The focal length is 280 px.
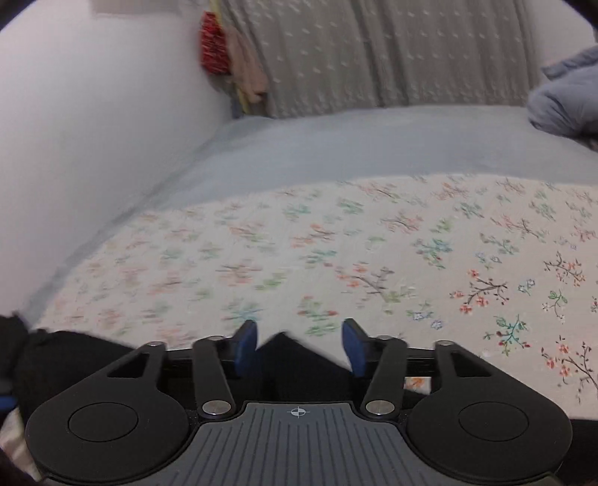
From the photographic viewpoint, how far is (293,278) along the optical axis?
0.898 ft

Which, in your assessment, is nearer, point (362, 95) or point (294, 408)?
point (294, 408)

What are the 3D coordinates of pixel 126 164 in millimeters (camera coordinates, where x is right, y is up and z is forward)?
(-1017, 553, 1300)

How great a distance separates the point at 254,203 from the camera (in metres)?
0.44

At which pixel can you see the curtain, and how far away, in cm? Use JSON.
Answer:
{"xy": [374, 56], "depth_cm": 151.8}

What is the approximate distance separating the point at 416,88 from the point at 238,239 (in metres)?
1.89

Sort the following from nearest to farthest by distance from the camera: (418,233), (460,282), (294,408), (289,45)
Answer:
(294,408)
(460,282)
(418,233)
(289,45)

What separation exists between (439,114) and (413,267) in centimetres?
65.6

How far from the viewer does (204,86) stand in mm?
1838

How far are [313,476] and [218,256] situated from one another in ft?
1.07

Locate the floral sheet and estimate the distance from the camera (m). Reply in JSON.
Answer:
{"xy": [336, 254], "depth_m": 0.284}

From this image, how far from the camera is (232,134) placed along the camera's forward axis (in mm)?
1033

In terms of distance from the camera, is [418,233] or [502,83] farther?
[502,83]

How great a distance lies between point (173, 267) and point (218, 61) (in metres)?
2.21

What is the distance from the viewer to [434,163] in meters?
0.40

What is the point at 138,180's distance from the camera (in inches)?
54.28

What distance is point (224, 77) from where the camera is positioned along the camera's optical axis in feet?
6.45

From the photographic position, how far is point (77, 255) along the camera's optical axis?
0.54m

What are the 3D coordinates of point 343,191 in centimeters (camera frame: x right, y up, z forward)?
(5.6, 9.8, 38.8)

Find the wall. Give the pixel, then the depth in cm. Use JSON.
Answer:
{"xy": [93, 131], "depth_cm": 107.0}

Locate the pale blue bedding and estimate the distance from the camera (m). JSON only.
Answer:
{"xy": [355, 146], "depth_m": 0.547}
